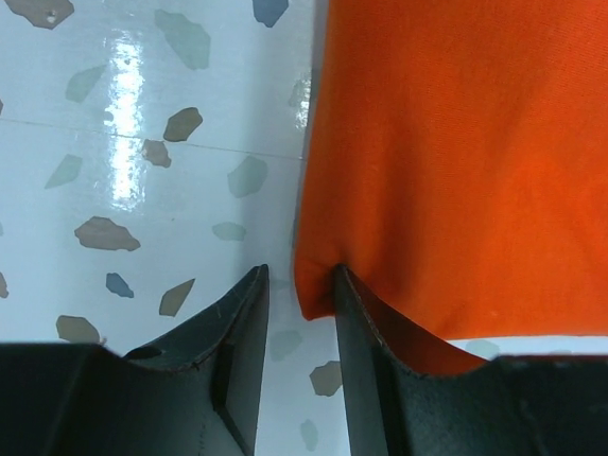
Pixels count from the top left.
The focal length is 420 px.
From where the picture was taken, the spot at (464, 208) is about 0.145 metres away.
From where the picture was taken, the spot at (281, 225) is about 0.148 metres away.
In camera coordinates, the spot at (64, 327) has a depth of 0.150 metres.
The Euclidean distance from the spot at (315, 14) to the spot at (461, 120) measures 0.057 metres.
